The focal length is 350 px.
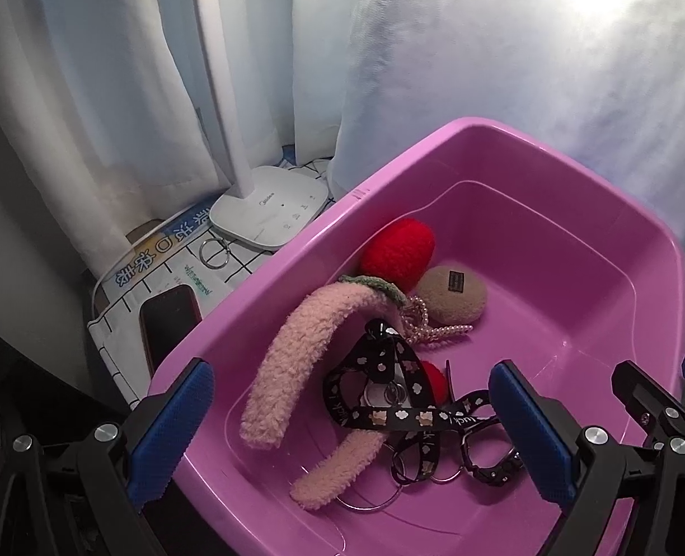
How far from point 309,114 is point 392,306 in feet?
1.086

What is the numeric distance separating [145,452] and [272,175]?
47.2cm

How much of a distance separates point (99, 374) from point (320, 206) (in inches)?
21.93

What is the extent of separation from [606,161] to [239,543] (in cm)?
37.3

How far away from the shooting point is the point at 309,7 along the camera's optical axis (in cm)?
30.0

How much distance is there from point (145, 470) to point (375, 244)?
20.5cm

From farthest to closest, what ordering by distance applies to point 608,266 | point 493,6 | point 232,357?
point 608,266, point 493,6, point 232,357

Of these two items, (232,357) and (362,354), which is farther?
(362,354)

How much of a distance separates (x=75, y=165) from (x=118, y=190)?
11.3 centimetres

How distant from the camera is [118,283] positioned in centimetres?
41.4

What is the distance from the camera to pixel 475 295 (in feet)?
1.173

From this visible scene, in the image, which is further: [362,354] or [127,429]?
[362,354]

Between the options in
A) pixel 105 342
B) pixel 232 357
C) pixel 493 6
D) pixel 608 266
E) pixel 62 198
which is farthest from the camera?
pixel 105 342

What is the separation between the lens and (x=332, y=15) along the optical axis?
0.311 meters

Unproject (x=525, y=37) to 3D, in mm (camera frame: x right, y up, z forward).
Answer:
(169, 222, 228)

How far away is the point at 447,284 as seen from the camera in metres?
0.363

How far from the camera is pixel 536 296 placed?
0.350 meters

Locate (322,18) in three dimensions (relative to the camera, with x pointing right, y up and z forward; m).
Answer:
(-0.025, 0.298, 0.314)

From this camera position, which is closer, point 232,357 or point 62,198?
point 232,357

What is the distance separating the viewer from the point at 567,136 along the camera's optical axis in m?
0.250

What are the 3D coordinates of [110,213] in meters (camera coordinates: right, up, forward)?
(-0.318, 0.085, 0.388)

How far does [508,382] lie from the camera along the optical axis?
9.4 centimetres

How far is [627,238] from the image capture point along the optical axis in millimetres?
232
